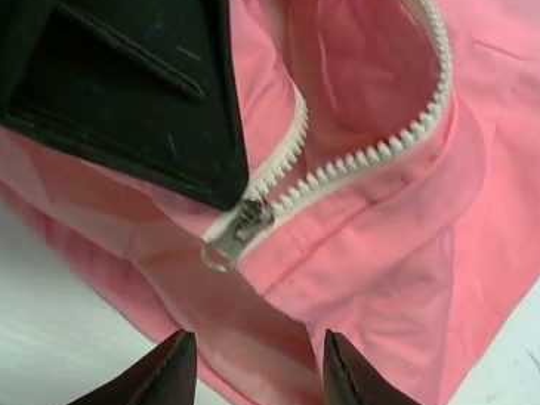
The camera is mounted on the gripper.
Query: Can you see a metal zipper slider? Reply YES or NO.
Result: YES
